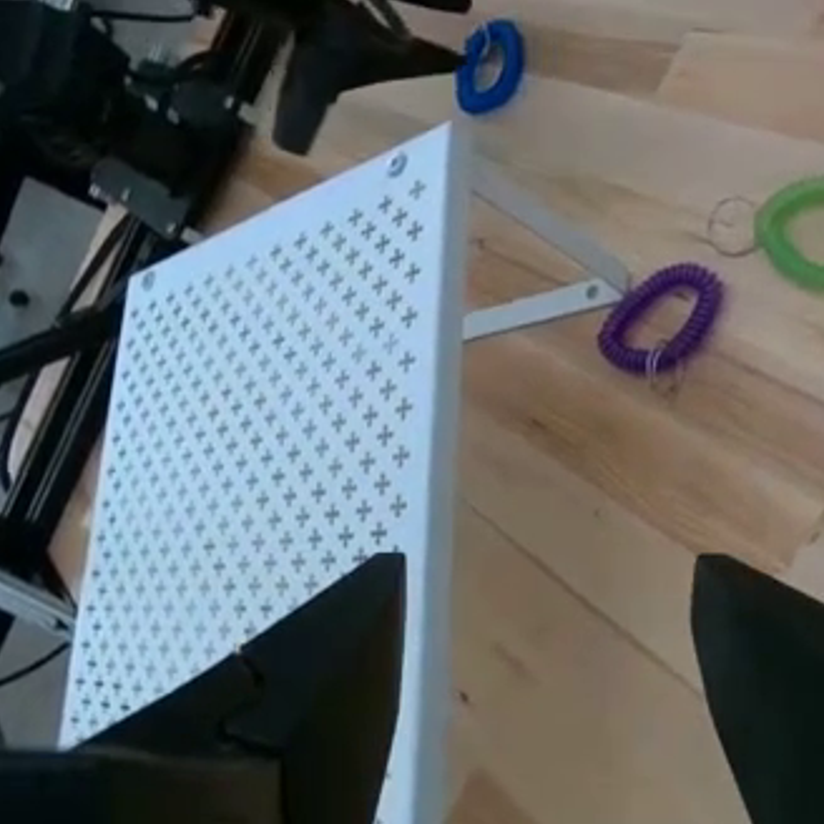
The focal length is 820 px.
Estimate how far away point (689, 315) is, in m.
0.360
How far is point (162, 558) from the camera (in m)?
0.349
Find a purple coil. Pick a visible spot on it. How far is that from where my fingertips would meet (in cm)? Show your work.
Where the fingertips would meet: at (551, 585), depth ≈ 10.9 cm
Purple coil: at (641, 363), depth ≈ 37.1 cm
Forward = object depth - fingertip depth = 37.1 - 10.9 = 26.2 cm
Right of the fingertips ≈ 6.7 cm
Down from the fingertips ≈ -5.6 cm
Total distance = sqrt(forward^2 + right^2 + down^2) = sqrt(26.2^2 + 6.7^2 + (-5.6)^2) = 27.6 cm
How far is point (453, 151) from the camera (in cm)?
28.5
